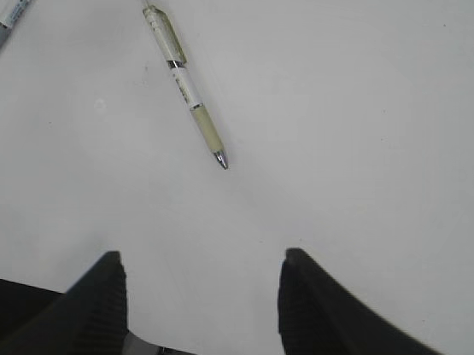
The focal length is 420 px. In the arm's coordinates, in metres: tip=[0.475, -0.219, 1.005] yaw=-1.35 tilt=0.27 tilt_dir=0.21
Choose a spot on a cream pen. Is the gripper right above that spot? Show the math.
Cream pen: at (184, 79)
Where the gripper would land: (195, 163)
Error right in the image ≈ -0.007 m
Error up in the image ≈ 0.066 m
Image right, in the arm's axes = (cos(yaw), sin(yaw)) = (cos(-1.35), sin(-1.35)) = (0.219, -0.976)
Image up, in the arm's axes = (-sin(yaw), cos(yaw)) = (0.976, 0.219)
Move = error right * image right + error up * image up = -0.007 * (0.219, -0.976) + 0.066 * (0.976, 0.219) = (0.063, 0.021) m
Target = tip + move = (0.475, -0.219) + (0.063, 0.021) = (0.538, -0.198) m
Distance to move = sqrt(0.063^2 + 0.021^2) = 0.066 m
Lined up (within 0.02 m)? 0.066 >= 0.02, so no
